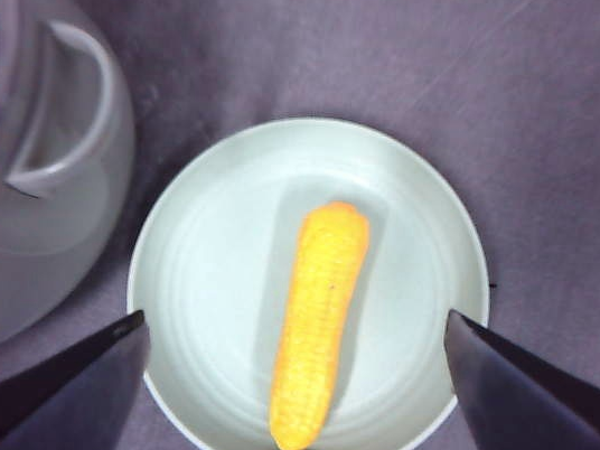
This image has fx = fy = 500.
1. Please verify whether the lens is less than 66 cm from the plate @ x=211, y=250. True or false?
true
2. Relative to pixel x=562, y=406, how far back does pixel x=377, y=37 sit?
approximately 26.9 cm
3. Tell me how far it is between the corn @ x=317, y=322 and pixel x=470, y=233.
approximately 9.9 cm
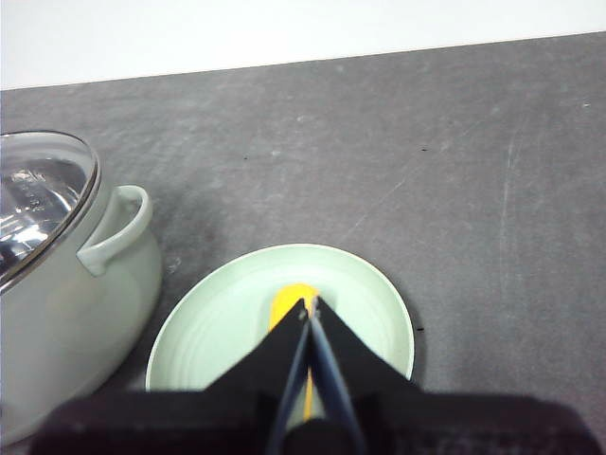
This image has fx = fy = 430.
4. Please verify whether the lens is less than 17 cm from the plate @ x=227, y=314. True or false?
false
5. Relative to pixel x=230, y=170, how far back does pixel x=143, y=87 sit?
approximately 25.6 cm
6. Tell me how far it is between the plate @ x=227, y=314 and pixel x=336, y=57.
approximately 54.3 cm
